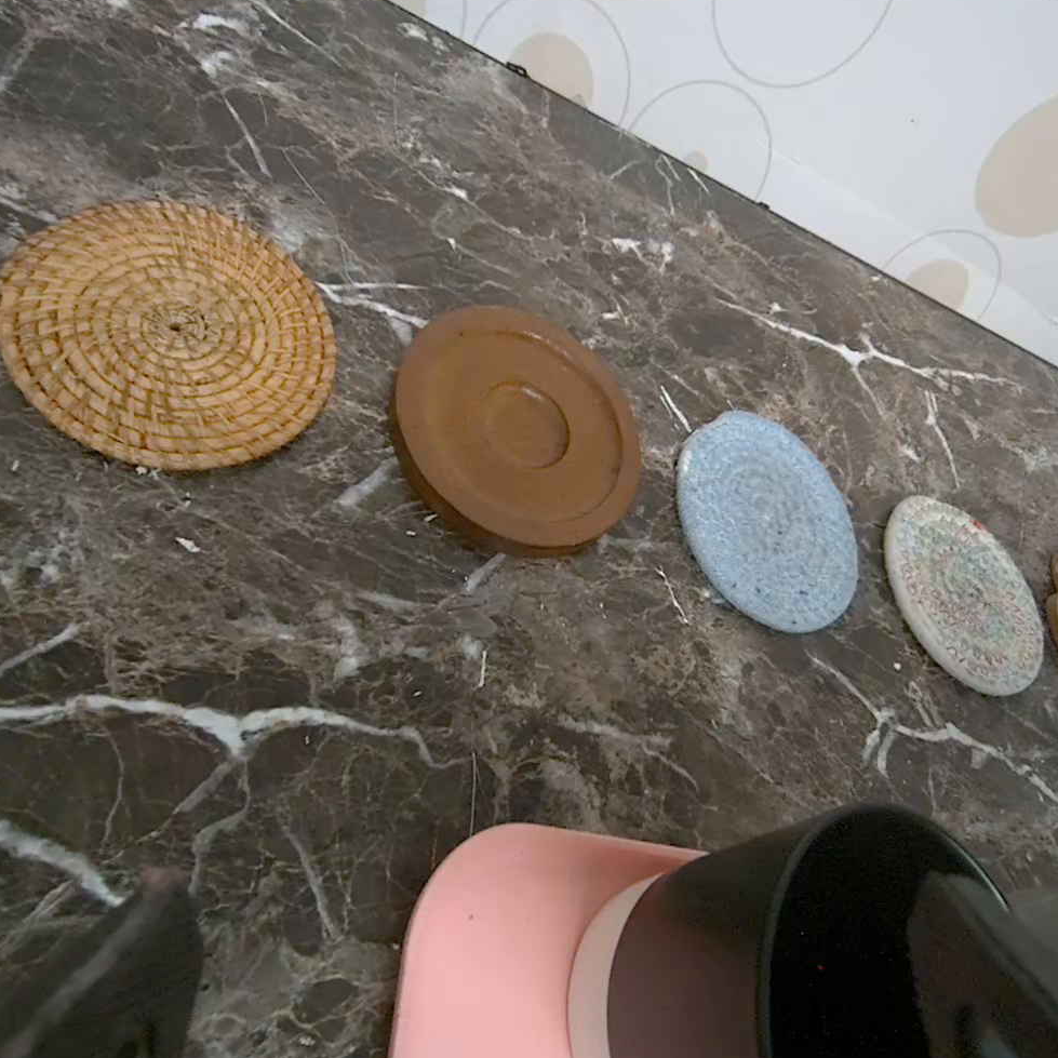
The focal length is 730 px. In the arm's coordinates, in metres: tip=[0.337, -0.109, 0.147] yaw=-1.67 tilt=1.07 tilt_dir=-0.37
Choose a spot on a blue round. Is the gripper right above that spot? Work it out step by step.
Blue round: pixel (757, 495)
Spot straight below the gripper: (329, 963)
Offset right in the picture ≈ 0.172 m
Offset up in the picture ≈ 0.182 m
Picture right, in the arm's axes = (cos(yaw), sin(yaw)) = (cos(-1.67), sin(-1.67)) = (-0.099, -0.995)
Picture up, in the arm's axes = (-sin(yaw), cos(yaw)) = (0.995, -0.099)
Move = offset right × picture right + offset up × picture up = 0.172 × (-0.099, -0.995) + 0.182 × (0.995, -0.099) = (0.164, -0.189) m
Target = tip + move = (0.337, -0.109) + (0.164, -0.189) = (0.501, -0.298) m
Distance to move = √(0.164² + (-0.189)²) = 0.250 m
Lined up (within 0.02 m)? 0.250 ≥ 0.02, so no
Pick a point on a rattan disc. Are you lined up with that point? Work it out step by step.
Rattan disc: pixel (166, 337)
Spot straight below the gripper: (329, 963)
Offset right in the picture ≈ -0.084 m
Offset up in the picture ≈ 0.175 m
Picture right, in the arm's axes = (cos(yaw), sin(yaw)) = (cos(-1.67), sin(-1.67)) = (-0.099, -0.995)
Picture up, in the arm's axes = (-sin(yaw), cos(yaw)) = (0.995, -0.099)
Move = offset right × picture right + offset up × picture up = -0.084 × (-0.099, -0.995) + 0.175 × (0.995, -0.099) = (0.182, 0.066) m
Target = tip + move = (0.337, -0.109) + (0.182, 0.066) = (0.519, -0.043) m
Distance to move = √(0.182² + 0.066²) = 0.194 m
Lined up (within 0.02 m)? 0.194 ≥ 0.02, so no
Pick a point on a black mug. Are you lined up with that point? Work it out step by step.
Black mug: pixel (742, 1004)
Spot straight below the gripper: (329, 963)
Offset right in the picture ≈ 0.060 m
Offset up in the picture ≈ -0.009 m
Picture right, in the arm's axes = (cos(yaw), sin(yaw)) = (cos(-1.67), sin(-1.67)) = (-0.099, -0.995)
Picture up, in the arm's axes = (-sin(yaw), cos(yaw)) = (0.995, -0.099)
Move = offset right × picture right + offset up × picture up = 0.060 × (-0.099, -0.995) + (-0.009) × (0.995, -0.099) = (-0.015, -0.059) m
Target = tip + move = (0.337, -0.109) + (-0.015, -0.059) = (0.322, -0.168) m
Distance to move = √((-0.015)² + (-0.059)²) = 0.061 m
Lined up (within 0.02 m)? 0.061 ≥ 0.02, so no
